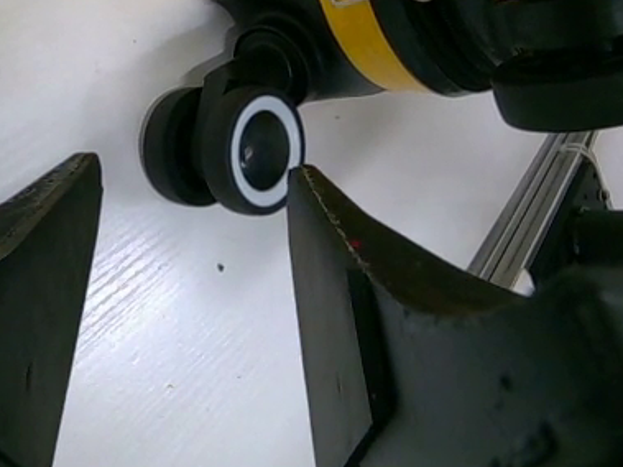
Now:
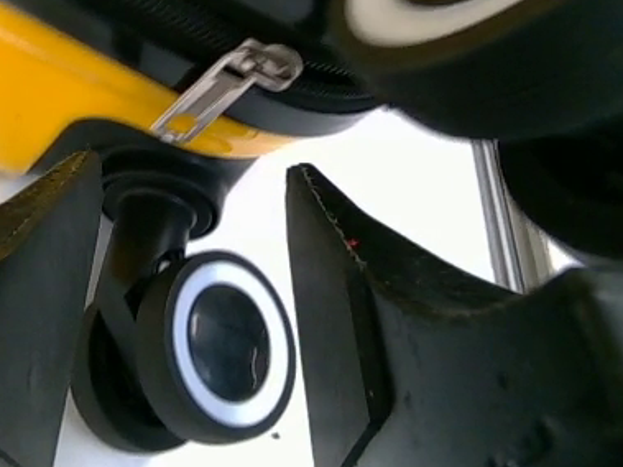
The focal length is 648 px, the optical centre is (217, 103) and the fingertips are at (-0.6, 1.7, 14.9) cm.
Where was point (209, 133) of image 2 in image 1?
[351, 10]
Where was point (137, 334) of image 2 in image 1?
[215, 110]
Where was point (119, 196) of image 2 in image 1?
[253, 37]
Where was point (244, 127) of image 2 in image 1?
[372, 21]
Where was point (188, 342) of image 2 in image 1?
[240, 140]
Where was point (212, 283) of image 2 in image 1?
[269, 110]
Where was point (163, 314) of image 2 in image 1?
[233, 113]
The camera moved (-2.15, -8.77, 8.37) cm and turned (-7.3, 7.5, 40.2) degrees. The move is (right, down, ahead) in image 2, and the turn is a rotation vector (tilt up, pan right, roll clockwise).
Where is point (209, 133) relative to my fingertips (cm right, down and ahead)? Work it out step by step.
Same point in image 1: (351, 10)
Lens distortion: small
Corrected for the turn = (351, 10) rotated by (7.3, -7.5, -40.2) degrees = (153, -106)
Disparity in y = -106 - 133 = -239 px
Pixels from centre = -106 - 103 = -209 px
Depth = (focal length * move down - pixels from centre * move ahead) / disparity = (648 * (-8.77) - (-209) * 8.37) / (-239) = (-5682.96 - (-1749.33)) / (-239) = -3933.63 / (-239) = 16.5 cm
Right of the camera = (x - centre x) * depth / focal length = (209 - 217) * 16.5 / 648 = -0.2 cm
Down from the camera = (y - centre y) * depth / focal length = (133 - 103) * 16.5 / 648 = 0.8 cm
Offset = (right, down, depth) - fingertips = (-0.2, 0.8, 16.5) - (-0.6, 1.7, 14.9) = (0.4, -0.9, 1.6) cm
Would closing now pinch that exact spot? no
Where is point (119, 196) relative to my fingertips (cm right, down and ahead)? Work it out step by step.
Same point in image 1: (253, 37)
Lens distortion: small
Corrected for the turn = (253, 37) rotated by (7.3, -7.5, -40.2) degrees = (94, -21)
Disparity in y = -21 - 196 = -217 px
Pixels from centre = -21 - 103 = -124 px
Depth = (focal length * move down - pixels from centre * move ahead) / disparity = (648 * (-8.77) - (-124) * 8.37) / (-217) = (-5682.96 - (-1037.88)) / (-217) = -4645.08 / (-217) = 21.4 cm
Right of the camera = (x - centre x) * depth / focal length = (119 - 217) * 21.4 / 648 = -3.2 cm
Down from the camera = (y - centre y) * depth / focal length = (196 - 103) * 21.4 / 648 = 3.1 cm
Offset = (right, down, depth) - fingertips = (-3.2, 3.1, 21.4) - (-0.6, 1.7, 14.9) = (-2.6, 1.4, 6.5) cm
Would closing now pinch that exact spot? no
